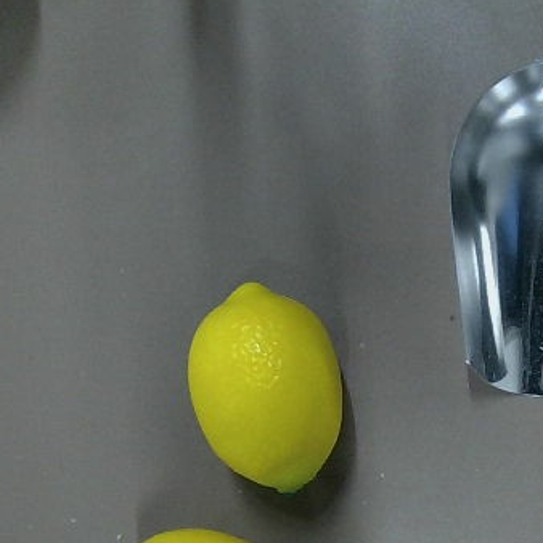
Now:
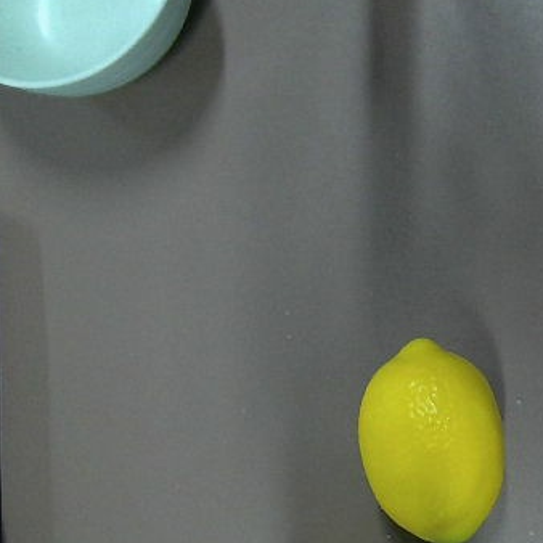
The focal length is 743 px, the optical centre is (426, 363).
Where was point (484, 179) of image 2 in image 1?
[314, 123]
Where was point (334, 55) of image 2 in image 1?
[154, 3]
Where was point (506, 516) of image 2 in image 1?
[357, 461]
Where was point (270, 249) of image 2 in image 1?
[99, 206]
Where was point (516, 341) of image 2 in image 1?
[356, 285]
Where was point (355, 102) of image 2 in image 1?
[178, 50]
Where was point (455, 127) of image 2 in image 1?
[281, 72]
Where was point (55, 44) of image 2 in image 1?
out of view
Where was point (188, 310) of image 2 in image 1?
[17, 274]
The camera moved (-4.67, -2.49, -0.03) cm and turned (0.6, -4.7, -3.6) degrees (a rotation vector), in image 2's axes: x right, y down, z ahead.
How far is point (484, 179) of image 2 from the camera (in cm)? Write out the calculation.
Match in image 1: (314, 123)
Lens distortion: small
Without the rotation = (314, 123) rotated by (-0.6, 4.7, 3.6) degrees = (391, 129)
Disparity in x = 391 - 484 = -93 px
Pixels from centre = 391 - 426 = -35 px
Depth = (focal length × move right - pixels from centre × move ahead) / disparity = (743 × (-4.67) - (-35) × (-0.03)) / (-93) = (-3469.81 - 1.05) / (-93) = -3470.86 / (-93) = 37.3 cm
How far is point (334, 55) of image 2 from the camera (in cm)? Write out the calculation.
Match in image 1: (154, 3)
Lens distortion: small
Without the rotation = (154, 3) rotated by (-0.6, 4.7, 3.6) degrees = (244, 7)
Disparity in x = 244 - 334 = -90 px
Pixels from centre = 244 - 426 = -182 px
Depth = (focal length × move right - pixels from centre × move ahead) / disparity = (743 × (-4.67) - (-182) × (-0.03)) / (-90) = (-3469.81 - 5.46) / (-90) = -3475.27 / (-90) = 38.6 cm
